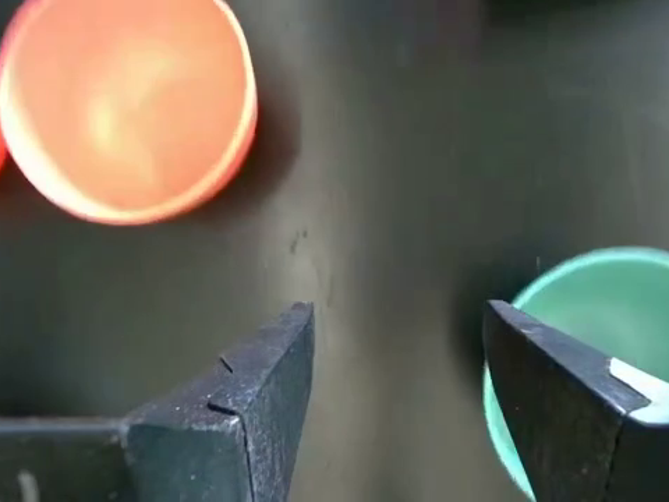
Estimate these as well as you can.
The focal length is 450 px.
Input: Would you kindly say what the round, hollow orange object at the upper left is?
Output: A bowl or cup
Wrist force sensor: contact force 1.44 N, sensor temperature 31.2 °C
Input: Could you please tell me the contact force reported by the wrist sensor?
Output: 1.44 N
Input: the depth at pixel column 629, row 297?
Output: about 26.8 centimetres
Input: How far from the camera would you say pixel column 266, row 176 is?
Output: about 32.9 centimetres
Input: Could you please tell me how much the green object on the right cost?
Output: I'm sorry, but the photo can't tell me its price.
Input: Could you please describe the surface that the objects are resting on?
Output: A smooth, dark grey-brown surface
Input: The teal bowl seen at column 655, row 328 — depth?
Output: about 27.0 centimetres
